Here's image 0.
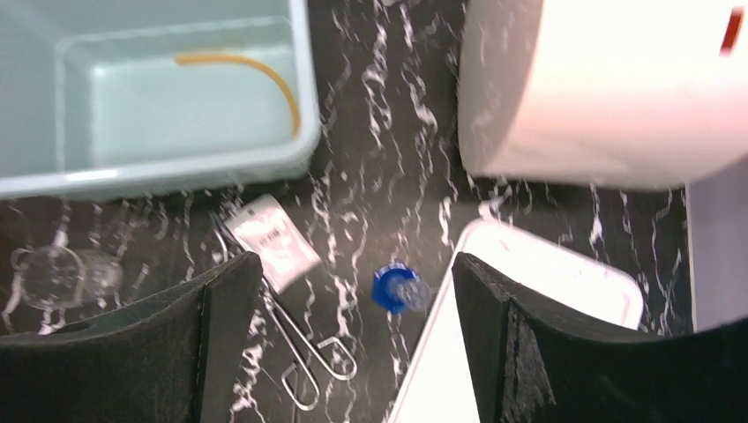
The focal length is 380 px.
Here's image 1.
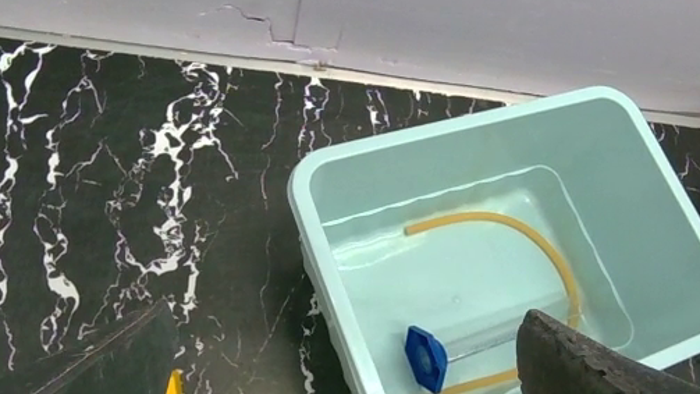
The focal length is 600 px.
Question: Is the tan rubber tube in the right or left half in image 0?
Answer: Left.

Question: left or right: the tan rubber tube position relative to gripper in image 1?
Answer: Right.

